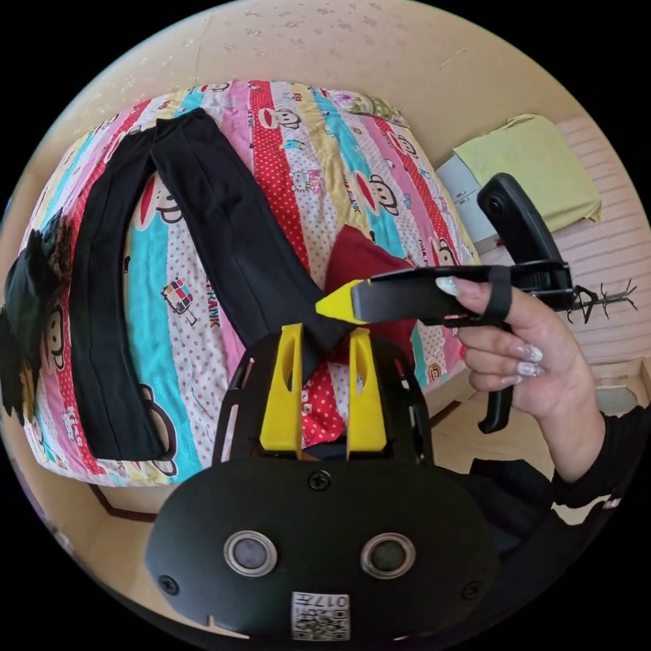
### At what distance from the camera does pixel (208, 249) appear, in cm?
The depth is 30.1 centimeters.

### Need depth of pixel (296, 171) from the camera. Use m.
I'd say 0.390 meters.

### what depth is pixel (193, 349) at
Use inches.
I'd say 11.4 inches.

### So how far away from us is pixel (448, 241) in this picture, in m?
It's about 0.579 meters away.

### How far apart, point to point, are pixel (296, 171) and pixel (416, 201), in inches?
My estimate is 16.8 inches.

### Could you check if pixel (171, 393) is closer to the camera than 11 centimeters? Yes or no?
No.

